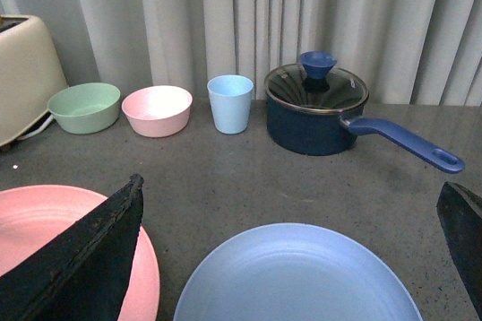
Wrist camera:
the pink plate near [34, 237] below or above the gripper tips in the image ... Below.
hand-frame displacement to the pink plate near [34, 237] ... 26.0 cm to the left, 25.0 cm down and 19.6 cm forward.
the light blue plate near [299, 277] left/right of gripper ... Right.
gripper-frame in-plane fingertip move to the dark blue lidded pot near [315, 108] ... 7.3 cm to the right and 18.3 cm down.
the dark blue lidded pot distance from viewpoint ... 51.2 cm.
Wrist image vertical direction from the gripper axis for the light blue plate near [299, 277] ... Down.
